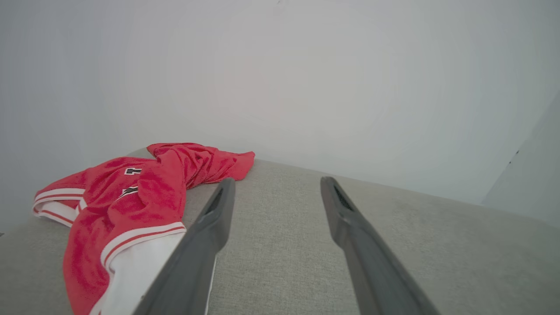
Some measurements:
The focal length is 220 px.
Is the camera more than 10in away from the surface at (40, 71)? Yes
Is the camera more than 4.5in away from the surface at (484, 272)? Yes
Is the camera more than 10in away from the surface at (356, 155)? Yes
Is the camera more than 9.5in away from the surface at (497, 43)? Yes
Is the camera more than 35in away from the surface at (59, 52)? No
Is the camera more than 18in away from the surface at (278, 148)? Yes
